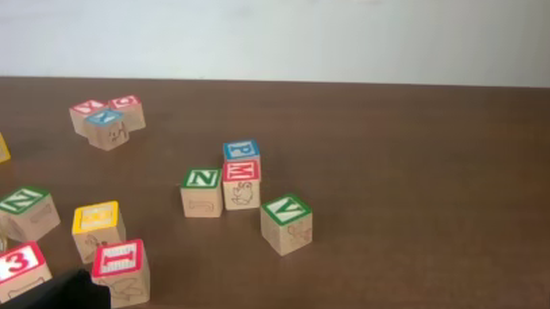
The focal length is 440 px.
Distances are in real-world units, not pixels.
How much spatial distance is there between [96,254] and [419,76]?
475mm

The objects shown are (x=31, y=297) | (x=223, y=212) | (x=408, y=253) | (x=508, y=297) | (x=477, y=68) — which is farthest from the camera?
(x=477, y=68)

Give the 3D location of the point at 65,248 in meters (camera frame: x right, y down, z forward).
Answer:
(-0.161, 0.073, 0.355)

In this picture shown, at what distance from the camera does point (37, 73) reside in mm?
657

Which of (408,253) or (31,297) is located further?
(408,253)

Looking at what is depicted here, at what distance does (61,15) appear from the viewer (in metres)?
0.604

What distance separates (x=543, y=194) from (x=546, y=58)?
0.915 ft

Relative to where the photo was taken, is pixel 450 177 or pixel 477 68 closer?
pixel 450 177

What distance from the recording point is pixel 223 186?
0.373 metres

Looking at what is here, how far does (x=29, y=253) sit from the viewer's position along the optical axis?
1.015 ft

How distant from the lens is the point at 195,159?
457 millimetres

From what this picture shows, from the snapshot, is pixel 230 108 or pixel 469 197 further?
pixel 230 108

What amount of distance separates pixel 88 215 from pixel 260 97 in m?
0.296

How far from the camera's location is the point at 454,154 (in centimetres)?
45.4

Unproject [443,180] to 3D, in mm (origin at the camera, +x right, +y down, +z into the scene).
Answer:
(164, 25, 414)

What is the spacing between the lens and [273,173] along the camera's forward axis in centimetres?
43.4

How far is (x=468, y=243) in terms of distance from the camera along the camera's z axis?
343 millimetres

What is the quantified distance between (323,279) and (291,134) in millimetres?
214

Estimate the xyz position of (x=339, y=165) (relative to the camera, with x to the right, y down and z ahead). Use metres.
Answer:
(0.067, 0.011, 0.442)

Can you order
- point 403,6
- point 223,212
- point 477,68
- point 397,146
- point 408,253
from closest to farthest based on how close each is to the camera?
point 408,253 → point 223,212 → point 397,146 → point 403,6 → point 477,68

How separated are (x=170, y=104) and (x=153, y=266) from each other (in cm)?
28.1

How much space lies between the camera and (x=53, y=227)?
1.234 ft

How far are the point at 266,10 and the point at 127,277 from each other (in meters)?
0.399
